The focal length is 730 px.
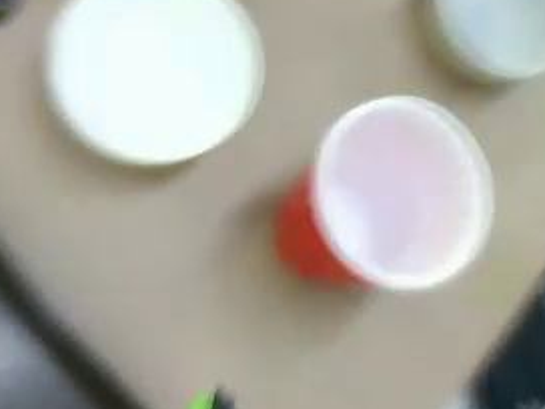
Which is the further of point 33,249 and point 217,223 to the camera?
point 217,223

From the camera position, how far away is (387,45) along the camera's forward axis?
0.503m

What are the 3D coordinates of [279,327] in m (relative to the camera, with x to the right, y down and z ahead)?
(0.003, 0.074, 0.435)

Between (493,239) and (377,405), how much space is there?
0.489 feet

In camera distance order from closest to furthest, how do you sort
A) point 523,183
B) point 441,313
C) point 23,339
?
point 23,339 < point 441,313 < point 523,183

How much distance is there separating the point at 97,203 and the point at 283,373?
5.78 inches

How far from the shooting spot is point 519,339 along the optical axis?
0.652 meters

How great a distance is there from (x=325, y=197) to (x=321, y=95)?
0.155 m

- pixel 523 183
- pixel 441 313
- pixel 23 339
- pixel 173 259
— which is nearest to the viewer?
pixel 23 339

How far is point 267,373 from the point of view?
1.397 ft

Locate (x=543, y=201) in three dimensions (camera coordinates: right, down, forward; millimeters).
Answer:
(206, 0, 528)

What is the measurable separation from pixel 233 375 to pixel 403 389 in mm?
114

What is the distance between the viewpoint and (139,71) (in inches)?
15.52

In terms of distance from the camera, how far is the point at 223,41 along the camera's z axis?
0.404m

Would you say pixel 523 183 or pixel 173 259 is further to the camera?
pixel 523 183

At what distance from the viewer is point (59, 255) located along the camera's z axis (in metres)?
0.396

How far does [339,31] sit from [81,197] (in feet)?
0.692

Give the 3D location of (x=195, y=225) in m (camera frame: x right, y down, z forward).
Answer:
(-0.046, 0.013, 0.428)

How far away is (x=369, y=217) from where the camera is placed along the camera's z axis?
0.424 meters

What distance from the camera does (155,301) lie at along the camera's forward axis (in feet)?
1.349

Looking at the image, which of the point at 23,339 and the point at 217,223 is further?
the point at 217,223

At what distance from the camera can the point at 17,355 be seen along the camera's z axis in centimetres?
37.2

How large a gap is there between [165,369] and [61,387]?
0.061 m
